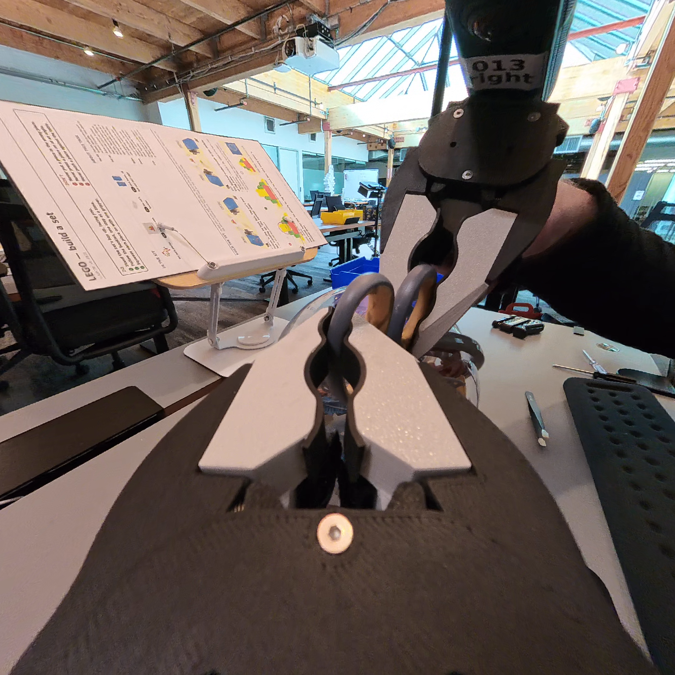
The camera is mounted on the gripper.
Question: How far does point [369, 306] lie from the point of view of this shot?
A: 8.4 inches B: 5.3 inches
Answer: B: 5.3 inches

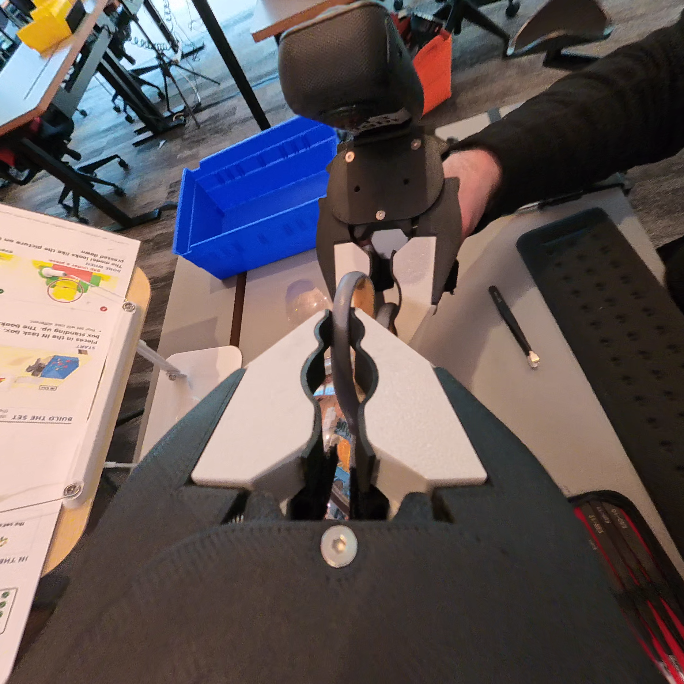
Question: How far does point [37, 521] lie from the point of view of this shot?
A: 4.3 inches B: 10.3 inches C: 15.8 inches D: 6.7 inches
Answer: B: 10.3 inches

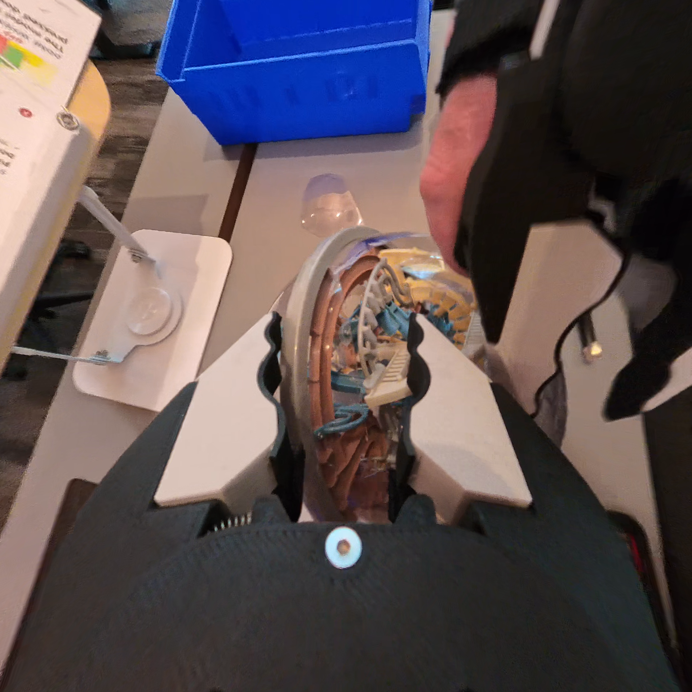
Question: How far does point [155, 89] lie from the point of view of this shot?
A: 61.5 inches B: 98.6 inches
Answer: A: 61.5 inches

